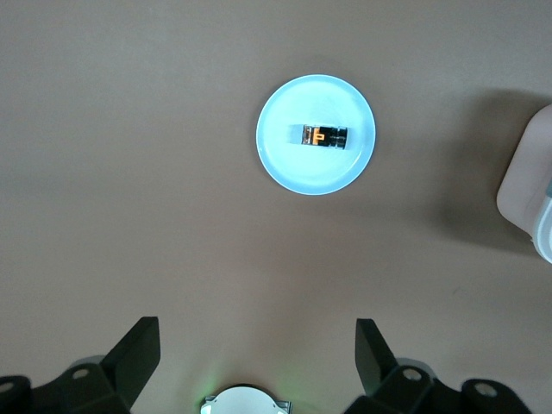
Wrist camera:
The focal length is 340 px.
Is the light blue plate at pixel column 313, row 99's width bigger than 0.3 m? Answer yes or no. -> no
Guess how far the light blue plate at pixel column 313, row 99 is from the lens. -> 0.518 m
